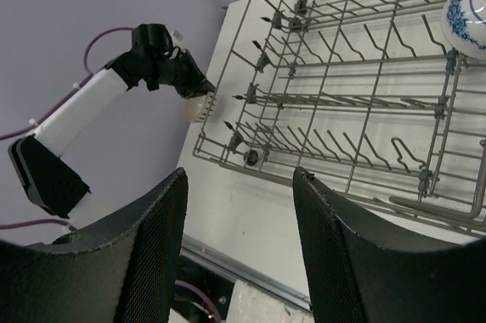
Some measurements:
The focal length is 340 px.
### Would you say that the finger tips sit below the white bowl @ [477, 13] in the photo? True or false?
true

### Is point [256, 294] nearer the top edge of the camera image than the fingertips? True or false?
false

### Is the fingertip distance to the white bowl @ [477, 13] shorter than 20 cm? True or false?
false

